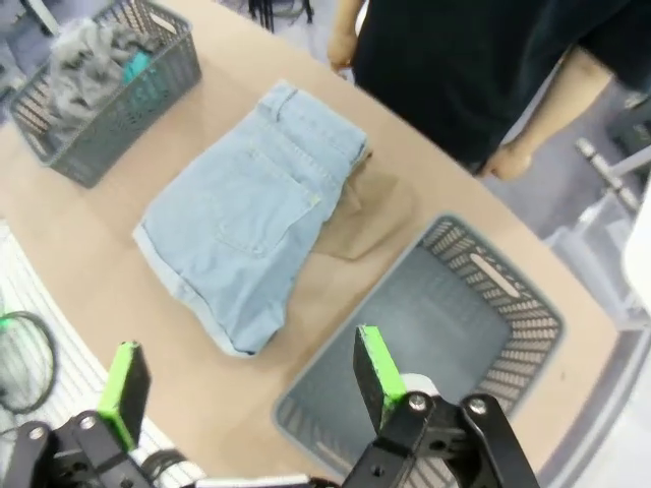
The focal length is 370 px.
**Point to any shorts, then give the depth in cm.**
x=245, y=214, 42.7 centimeters

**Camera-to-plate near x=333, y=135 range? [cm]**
I don't see any plate in this image.

